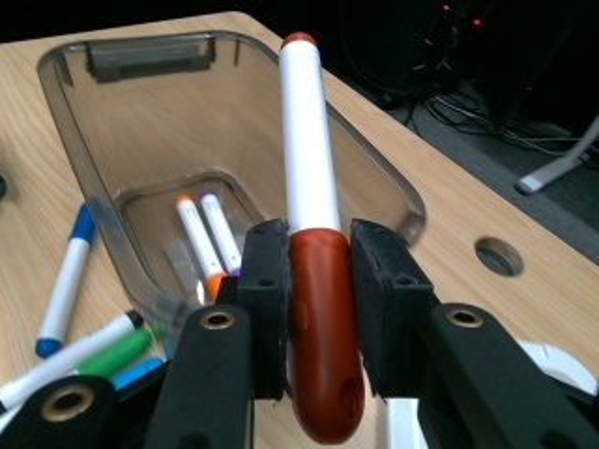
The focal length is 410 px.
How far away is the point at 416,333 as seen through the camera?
73mm

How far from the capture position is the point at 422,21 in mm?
1525

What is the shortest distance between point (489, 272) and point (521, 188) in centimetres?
140.2

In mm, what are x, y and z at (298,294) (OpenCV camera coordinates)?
(0, 16, 92)

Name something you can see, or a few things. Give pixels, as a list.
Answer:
- red marker (306, 141)

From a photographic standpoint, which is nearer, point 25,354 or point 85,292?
point 25,354

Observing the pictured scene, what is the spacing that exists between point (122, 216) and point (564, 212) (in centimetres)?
167.7

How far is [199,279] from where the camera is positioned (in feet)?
1.01

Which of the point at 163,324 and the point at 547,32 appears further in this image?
the point at 547,32

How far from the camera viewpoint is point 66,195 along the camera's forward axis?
1.126 ft

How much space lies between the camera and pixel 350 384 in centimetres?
8.3

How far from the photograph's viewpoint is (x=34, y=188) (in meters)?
0.34

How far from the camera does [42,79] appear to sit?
0.24 m

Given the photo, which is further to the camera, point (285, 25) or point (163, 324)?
point (285, 25)

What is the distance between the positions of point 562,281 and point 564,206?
1.42 meters

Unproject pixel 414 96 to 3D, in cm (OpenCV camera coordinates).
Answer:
(50.2, -56.1, 179.7)

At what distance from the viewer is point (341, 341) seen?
0.09 metres

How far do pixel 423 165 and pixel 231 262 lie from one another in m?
0.27
